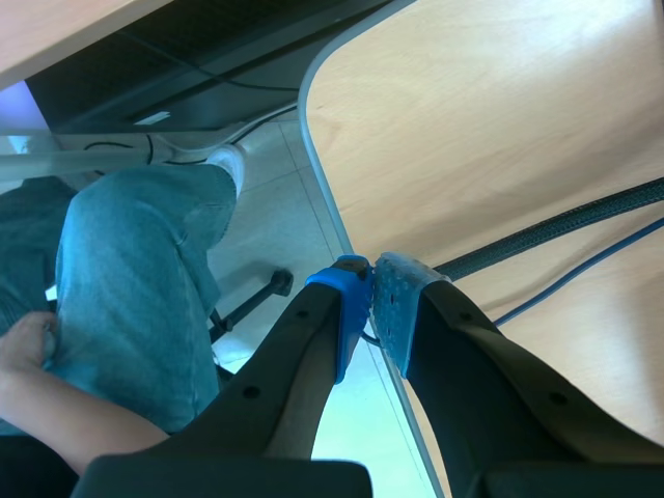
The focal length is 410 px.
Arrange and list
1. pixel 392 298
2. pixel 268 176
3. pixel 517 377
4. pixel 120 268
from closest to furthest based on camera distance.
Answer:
pixel 517 377, pixel 392 298, pixel 120 268, pixel 268 176

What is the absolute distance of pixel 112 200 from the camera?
57.1 centimetres

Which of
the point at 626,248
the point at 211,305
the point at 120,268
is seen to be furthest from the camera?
the point at 211,305

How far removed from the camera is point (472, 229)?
0.305 m

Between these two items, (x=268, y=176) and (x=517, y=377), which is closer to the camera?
(x=517, y=377)

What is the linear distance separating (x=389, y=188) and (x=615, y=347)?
0.221 metres

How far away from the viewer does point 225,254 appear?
1128 millimetres

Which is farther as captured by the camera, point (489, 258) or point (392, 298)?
point (489, 258)

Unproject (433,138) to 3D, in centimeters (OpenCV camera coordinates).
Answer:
(6.9, -8.4, 28.9)

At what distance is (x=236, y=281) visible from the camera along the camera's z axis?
1.151 meters

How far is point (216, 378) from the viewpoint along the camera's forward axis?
64.4 cm

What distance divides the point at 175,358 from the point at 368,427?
0.763 metres

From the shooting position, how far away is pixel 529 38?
0.264 meters

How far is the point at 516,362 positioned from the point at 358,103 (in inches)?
9.90

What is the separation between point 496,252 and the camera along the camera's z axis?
0.281 m

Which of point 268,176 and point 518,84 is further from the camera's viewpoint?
point 268,176

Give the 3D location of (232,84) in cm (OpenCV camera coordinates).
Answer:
(-14.9, -25.2, 59.0)

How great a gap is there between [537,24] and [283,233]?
86.8 cm

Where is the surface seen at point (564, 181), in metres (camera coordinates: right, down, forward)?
(0.163, -0.054, 0.287)

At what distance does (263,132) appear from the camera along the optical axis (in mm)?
1010

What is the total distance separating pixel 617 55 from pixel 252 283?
0.996 m

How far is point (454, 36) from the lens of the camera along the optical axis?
0.878ft

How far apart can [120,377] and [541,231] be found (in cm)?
51.6
